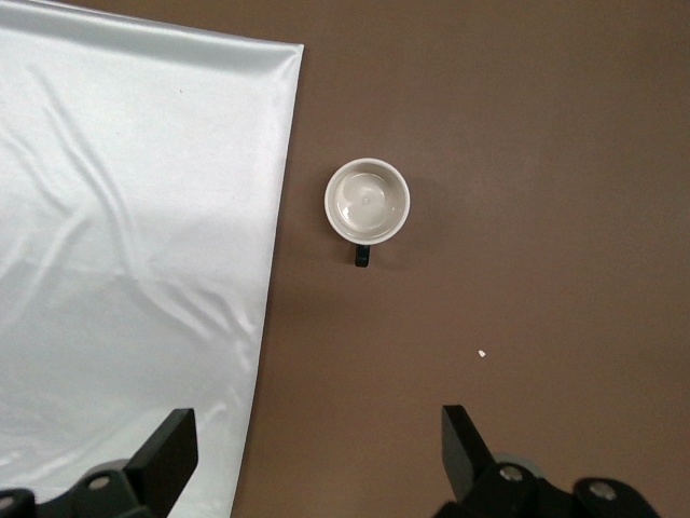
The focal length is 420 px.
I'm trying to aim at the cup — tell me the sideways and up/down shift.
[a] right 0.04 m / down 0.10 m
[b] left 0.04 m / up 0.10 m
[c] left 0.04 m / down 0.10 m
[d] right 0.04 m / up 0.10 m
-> d
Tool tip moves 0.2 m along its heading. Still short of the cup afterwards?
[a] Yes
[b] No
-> a
